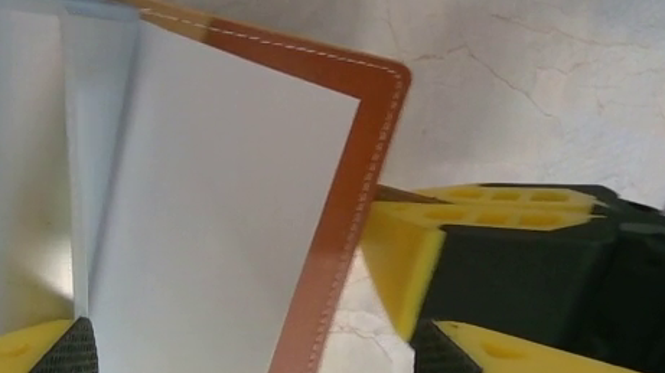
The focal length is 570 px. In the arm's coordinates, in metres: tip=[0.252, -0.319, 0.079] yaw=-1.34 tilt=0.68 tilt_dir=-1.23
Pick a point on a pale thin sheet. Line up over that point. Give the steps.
Pale thin sheet: pixel (218, 251)
Going straight down, the gripper lands at: (163, 269)
Gap right in the picture ≈ 0.008 m
Gap up in the picture ≈ 0.005 m
Picture right, in the arm's axes = (cos(yaw), sin(yaw)) = (cos(-1.34), sin(-1.34)) = (0.229, -0.973)
Picture up, in the arm's axes = (-sin(yaw), cos(yaw)) = (0.973, 0.229)
Move = gap right · picture right + gap up · picture up = 0.008 · (0.229, -0.973) + 0.005 · (0.973, 0.229) = (0.007, -0.007) m
Goal = tip + move = (0.252, -0.319) + (0.007, -0.007) = (0.259, -0.326) m
Distance to move = √(0.007² + (-0.007)²) = 0.010 m
Lined up before moving (within 0.02 m)? 0.010 < 0.02, so yes
